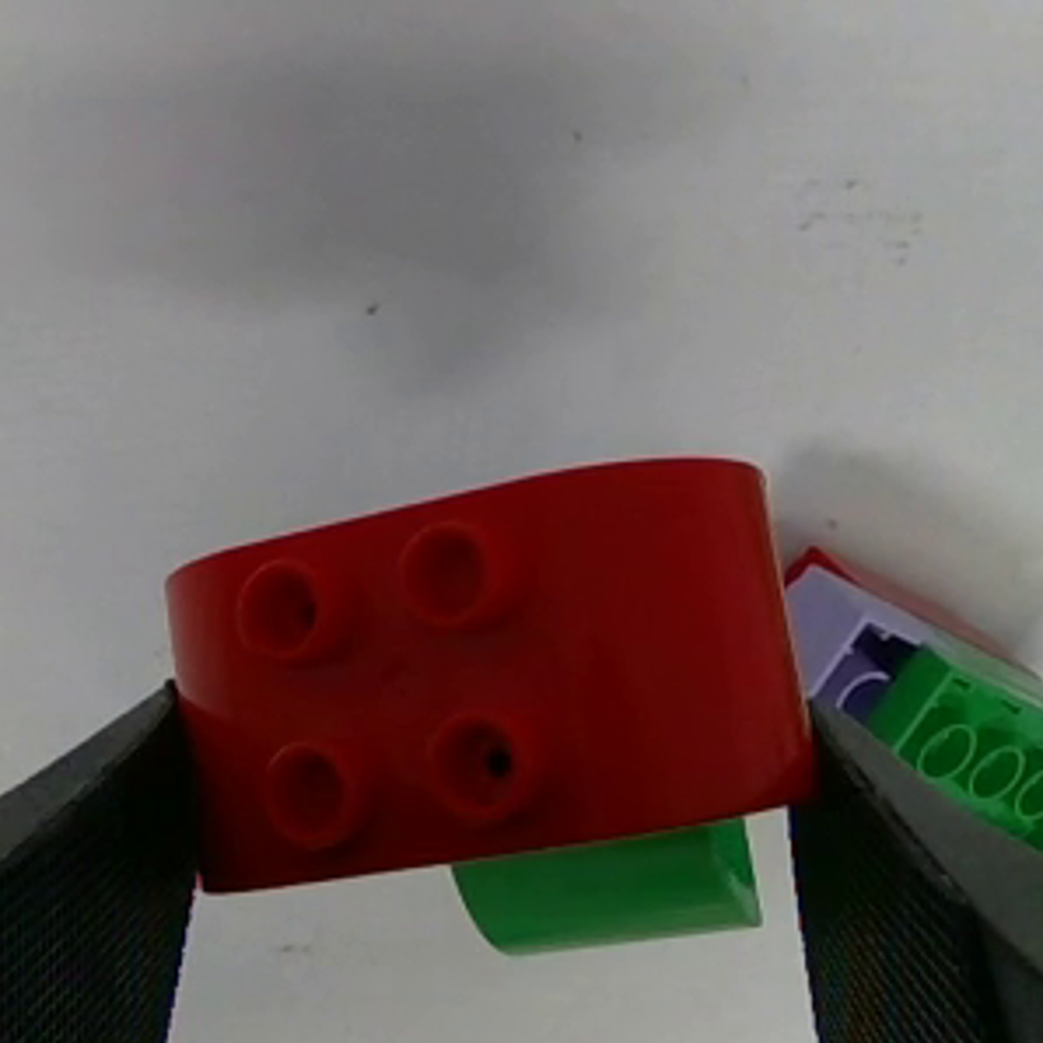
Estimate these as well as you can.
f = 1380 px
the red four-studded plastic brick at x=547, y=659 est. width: 3.1 cm
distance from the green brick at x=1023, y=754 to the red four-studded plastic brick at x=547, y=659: 18.1 cm
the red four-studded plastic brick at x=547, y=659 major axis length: 5.6 cm
